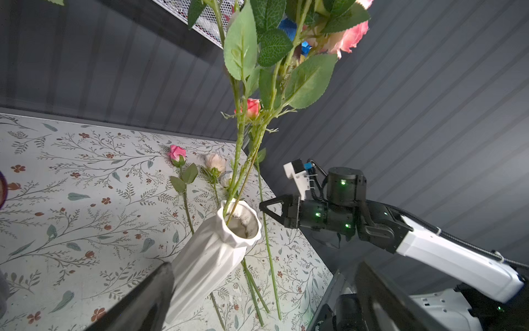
1. Seen from the wrist camera, is moving the white vase toward the leaf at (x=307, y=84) a move to the right or to the left?
A: right B: left
A
2. In the image, to move the white vase to the leaf, is the direction down or up?
A: down B: up
B
